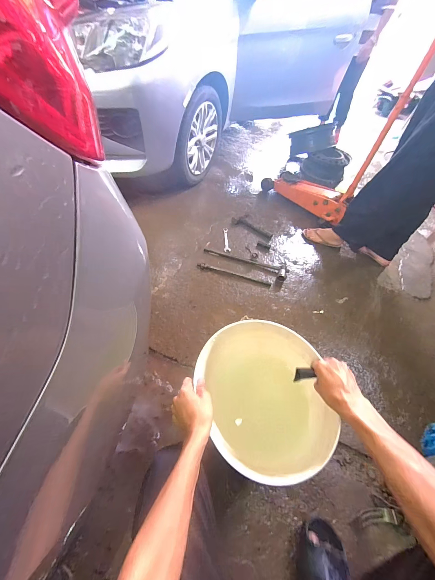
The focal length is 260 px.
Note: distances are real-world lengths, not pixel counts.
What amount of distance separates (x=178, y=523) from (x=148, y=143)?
1.407 meters

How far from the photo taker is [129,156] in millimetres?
1283

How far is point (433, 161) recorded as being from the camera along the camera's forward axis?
1004 millimetres

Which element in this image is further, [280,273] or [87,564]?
[280,273]

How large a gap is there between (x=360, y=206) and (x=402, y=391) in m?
0.884

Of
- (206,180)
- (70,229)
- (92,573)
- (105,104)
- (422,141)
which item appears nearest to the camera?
(70,229)

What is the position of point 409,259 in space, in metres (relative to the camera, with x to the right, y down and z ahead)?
(1.098, -0.174, 1.477)

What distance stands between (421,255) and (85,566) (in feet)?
6.364

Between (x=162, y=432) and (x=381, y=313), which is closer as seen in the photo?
(x=162, y=432)

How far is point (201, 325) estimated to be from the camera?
41.00 inches

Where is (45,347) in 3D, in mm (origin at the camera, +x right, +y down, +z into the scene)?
(-118, 39, 177)

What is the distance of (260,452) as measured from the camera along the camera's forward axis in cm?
72.1

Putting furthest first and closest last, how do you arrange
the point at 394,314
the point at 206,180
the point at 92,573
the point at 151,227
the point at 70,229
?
1. the point at 206,180
2. the point at 151,227
3. the point at 394,314
4. the point at 92,573
5. the point at 70,229

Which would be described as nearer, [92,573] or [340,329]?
[92,573]

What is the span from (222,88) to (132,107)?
62.4 centimetres

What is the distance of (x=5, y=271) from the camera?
142 mm

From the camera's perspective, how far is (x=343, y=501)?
2.315 feet

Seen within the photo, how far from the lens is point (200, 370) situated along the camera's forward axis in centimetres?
60.6

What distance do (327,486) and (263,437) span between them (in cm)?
22.2

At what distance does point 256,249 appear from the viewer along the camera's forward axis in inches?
54.05

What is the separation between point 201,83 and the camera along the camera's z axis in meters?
1.307

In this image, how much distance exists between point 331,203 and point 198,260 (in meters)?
0.901

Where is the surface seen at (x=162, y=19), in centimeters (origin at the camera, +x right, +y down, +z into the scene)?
(-21.6, -106.6, 101.5)
